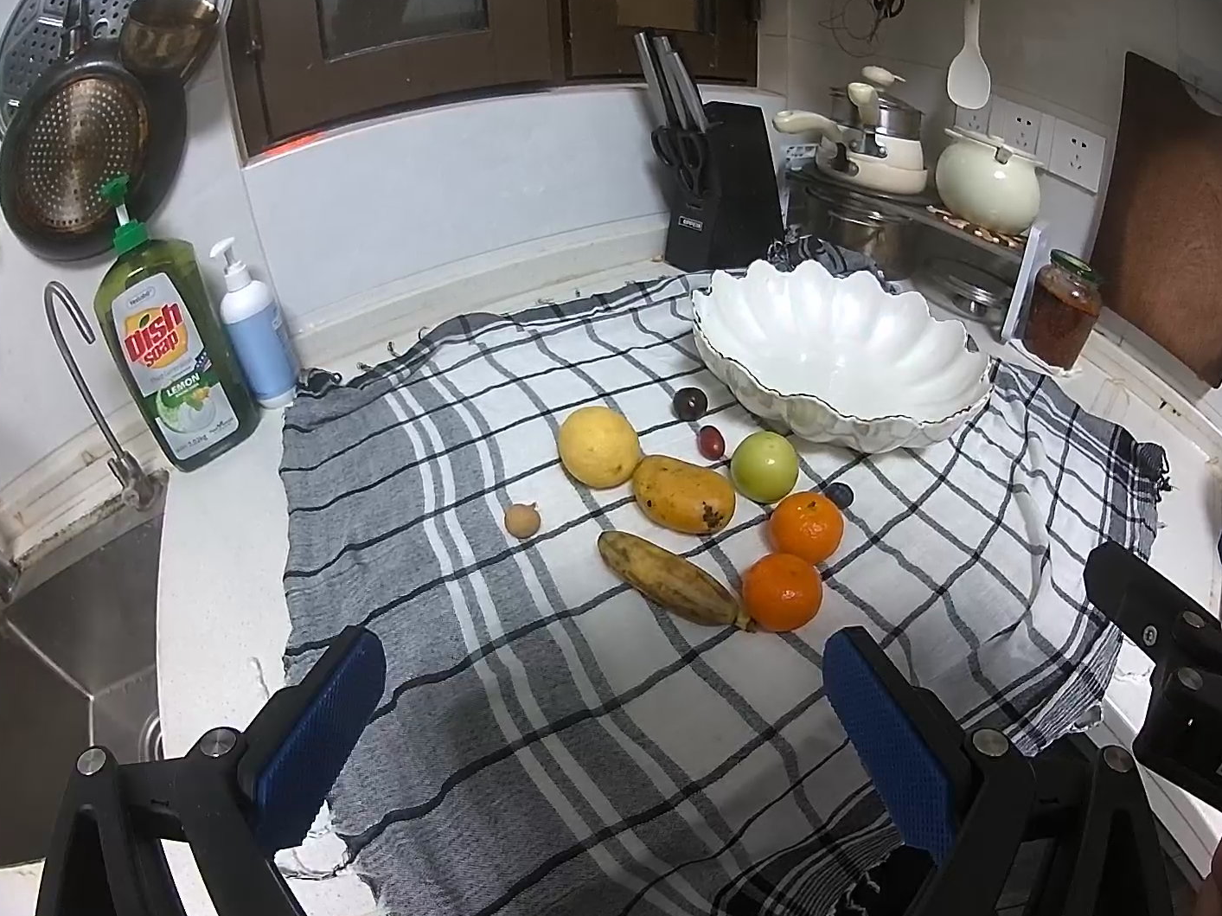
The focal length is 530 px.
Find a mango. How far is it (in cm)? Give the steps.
Location: (684, 493)
Edges: (630, 481), (733, 513)
Size in pixels = √((733 − 630)² + (513 − 481)²) = 108 px
Real size ≈ 7.1 cm
Distance = focal length × real size ÷ size in pixels = 530 × 7.1 ÷ 108 = 34.8 cm
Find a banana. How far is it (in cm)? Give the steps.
Location: (668, 579)
Edges: (596, 543), (754, 625)
Size in pixels = √((754 − 596)² + (625 − 543)²) = 178 px
Real size ≈ 10.5 cm
Distance = focal length × real size ÷ size in pixels = 530 × 10.5 ÷ 178 = 31.3 cm
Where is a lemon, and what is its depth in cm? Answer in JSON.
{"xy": [599, 445], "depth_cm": 35.1}
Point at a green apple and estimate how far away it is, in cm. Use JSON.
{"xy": [764, 467], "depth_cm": 34.3}
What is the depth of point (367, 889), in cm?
18.4
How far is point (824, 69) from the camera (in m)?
0.632
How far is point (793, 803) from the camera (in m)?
0.218
